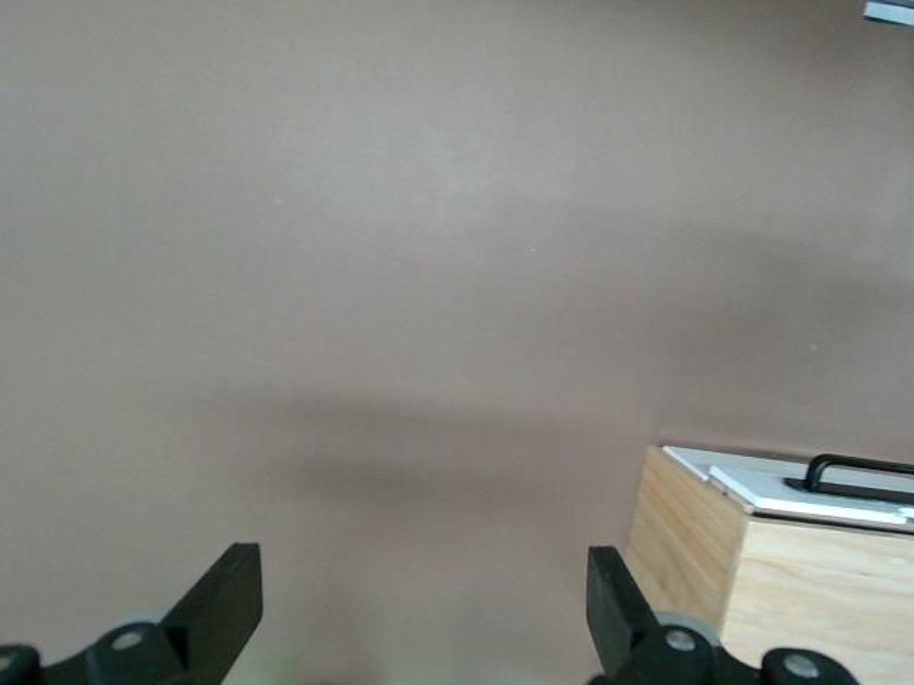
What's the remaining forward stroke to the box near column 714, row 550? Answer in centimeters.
33.3 cm.

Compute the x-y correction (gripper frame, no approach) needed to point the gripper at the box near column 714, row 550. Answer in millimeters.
Right 244 mm / down 154 mm.

